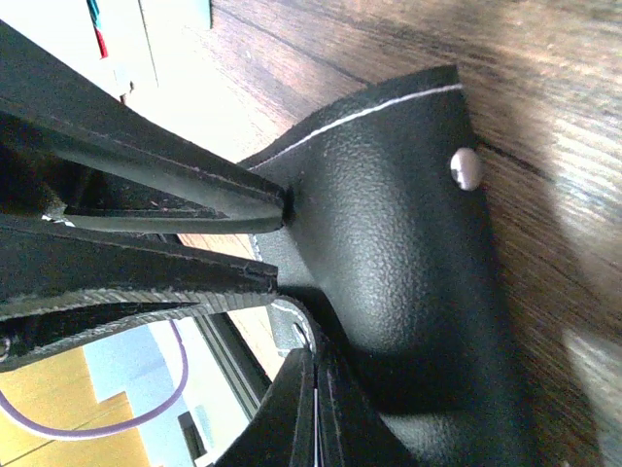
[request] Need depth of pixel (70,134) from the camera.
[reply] 6.6 cm.
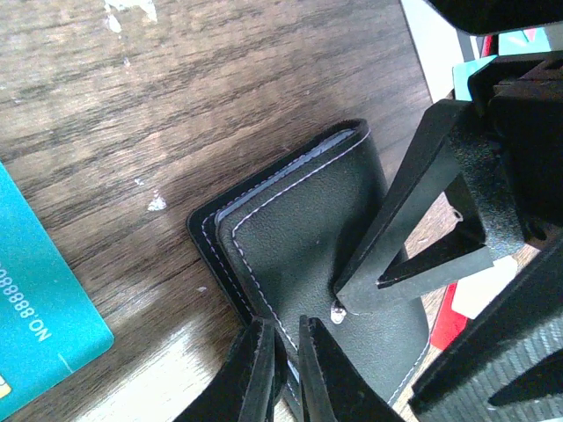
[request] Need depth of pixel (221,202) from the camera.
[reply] 10.8 cm.
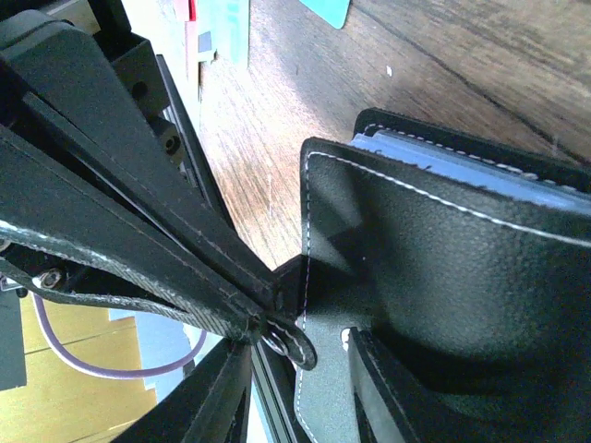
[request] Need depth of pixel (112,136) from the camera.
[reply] 7.5 cm.
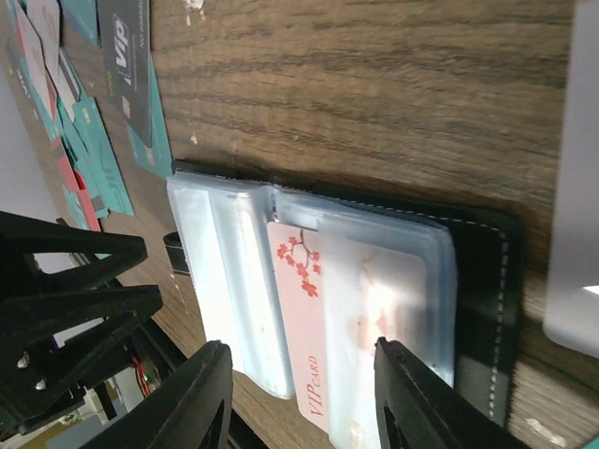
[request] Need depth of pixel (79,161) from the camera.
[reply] 34.4 cm.
